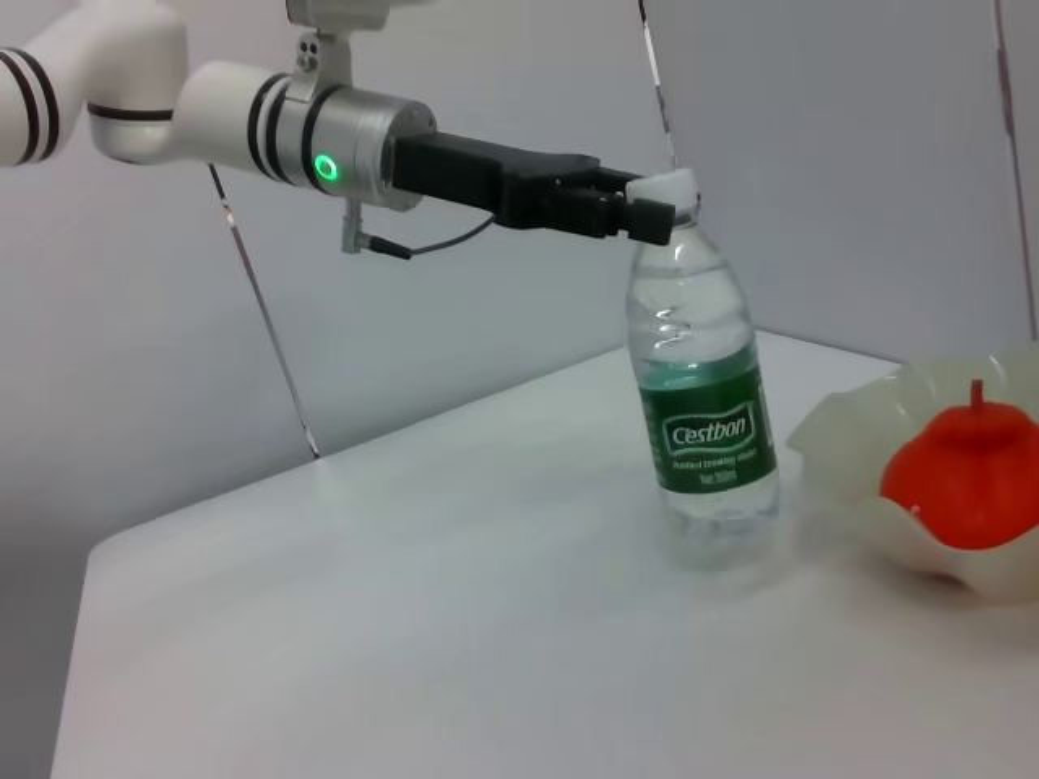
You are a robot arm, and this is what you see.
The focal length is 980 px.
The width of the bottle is fifty-nine millimetres.
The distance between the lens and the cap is four hundred sixty-two millimetres.
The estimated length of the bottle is two hundred thirteen millimetres.
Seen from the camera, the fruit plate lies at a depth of five hundred forty-two millimetres.
